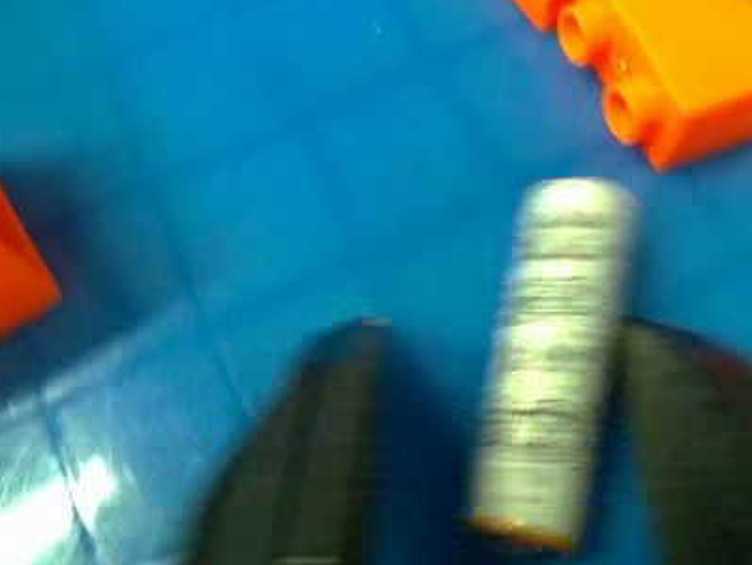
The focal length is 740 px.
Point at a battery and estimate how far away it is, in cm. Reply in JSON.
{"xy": [552, 359], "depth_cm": 9.7}
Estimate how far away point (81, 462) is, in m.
0.11
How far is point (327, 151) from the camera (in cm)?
12.4
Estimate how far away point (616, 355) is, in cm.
10.3
